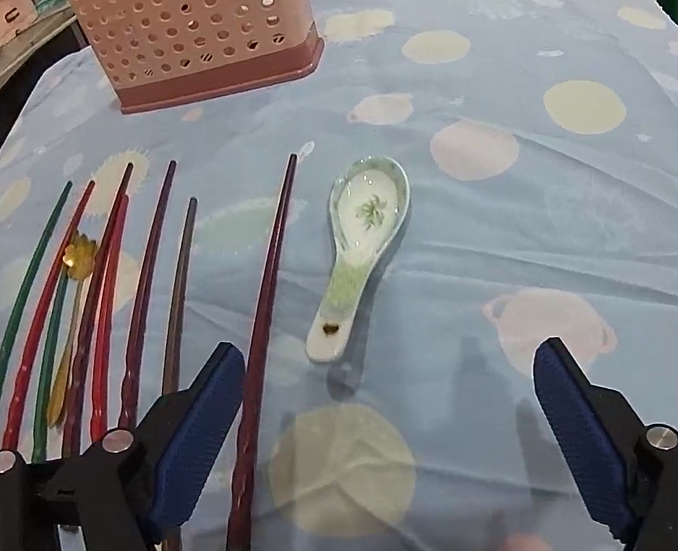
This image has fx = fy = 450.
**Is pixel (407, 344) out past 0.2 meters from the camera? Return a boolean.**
False

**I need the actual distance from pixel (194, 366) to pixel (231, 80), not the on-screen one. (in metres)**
Between pixel (194, 366) and pixel (231, 80), the distance is 0.225 meters.

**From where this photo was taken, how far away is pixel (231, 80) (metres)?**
In camera coordinates, pixel (231, 80) has a depth of 0.313 meters.

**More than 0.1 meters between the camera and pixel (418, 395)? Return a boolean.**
True

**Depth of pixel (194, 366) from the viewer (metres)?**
The depth at pixel (194, 366) is 0.190 meters.

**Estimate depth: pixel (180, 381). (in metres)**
The camera is separated from pixel (180, 381) by 0.188 meters.

